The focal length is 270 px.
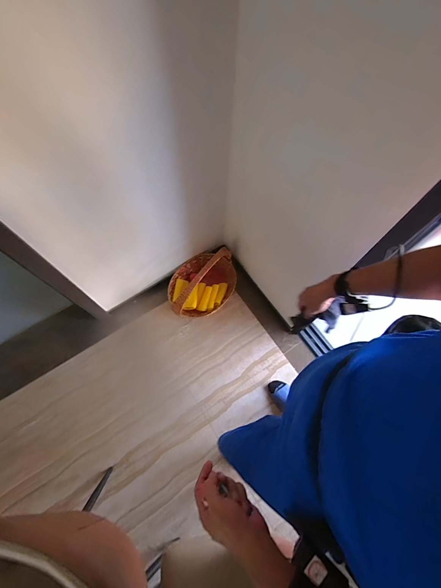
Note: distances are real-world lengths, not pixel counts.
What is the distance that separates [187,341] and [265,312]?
1.467 feet

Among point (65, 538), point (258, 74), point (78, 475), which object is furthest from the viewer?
point (78, 475)

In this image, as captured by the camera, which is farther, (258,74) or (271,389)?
(271,389)

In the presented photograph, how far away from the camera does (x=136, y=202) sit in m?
1.067

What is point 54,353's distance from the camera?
149.6 cm

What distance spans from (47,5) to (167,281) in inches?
42.97

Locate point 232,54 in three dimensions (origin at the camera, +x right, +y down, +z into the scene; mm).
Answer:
(36, -693, 795)

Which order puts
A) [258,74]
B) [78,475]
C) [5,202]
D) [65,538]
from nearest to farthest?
[65,538] → [5,202] → [258,74] → [78,475]

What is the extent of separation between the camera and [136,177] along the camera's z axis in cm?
95.2

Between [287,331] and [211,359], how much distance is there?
0.428m

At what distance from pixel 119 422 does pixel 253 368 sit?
0.696 metres

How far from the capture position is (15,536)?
52.2cm

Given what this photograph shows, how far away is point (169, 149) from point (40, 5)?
47.4 cm

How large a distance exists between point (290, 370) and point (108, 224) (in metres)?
1.066

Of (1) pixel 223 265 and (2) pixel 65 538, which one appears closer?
(2) pixel 65 538

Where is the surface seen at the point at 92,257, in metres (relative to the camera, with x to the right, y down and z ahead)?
(-0.511, -0.144, 1.093)

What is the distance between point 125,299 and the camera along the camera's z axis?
1.444 meters

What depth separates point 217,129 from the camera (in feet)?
3.309

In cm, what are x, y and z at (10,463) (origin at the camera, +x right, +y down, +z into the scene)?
(-93.0, 74.8, 121.5)

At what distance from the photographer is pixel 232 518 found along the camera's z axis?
404mm

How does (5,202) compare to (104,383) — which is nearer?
(5,202)

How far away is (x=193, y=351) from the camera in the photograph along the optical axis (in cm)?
143.2

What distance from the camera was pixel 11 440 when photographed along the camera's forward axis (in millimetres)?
1263
